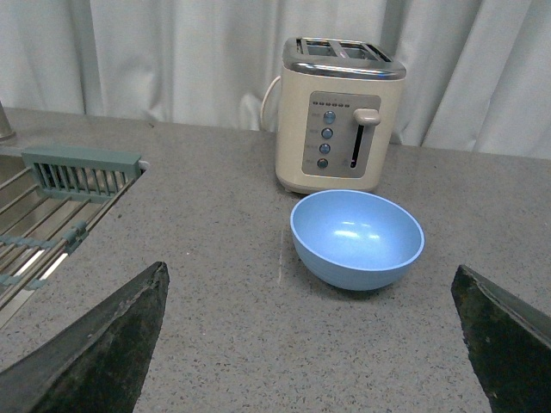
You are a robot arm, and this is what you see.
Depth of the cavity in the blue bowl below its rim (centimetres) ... 5.2
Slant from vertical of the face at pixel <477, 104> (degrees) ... 6
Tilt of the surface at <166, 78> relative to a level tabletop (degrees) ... 88
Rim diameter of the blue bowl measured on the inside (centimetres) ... 13.6
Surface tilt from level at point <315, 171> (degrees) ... 87
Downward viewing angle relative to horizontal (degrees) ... 32
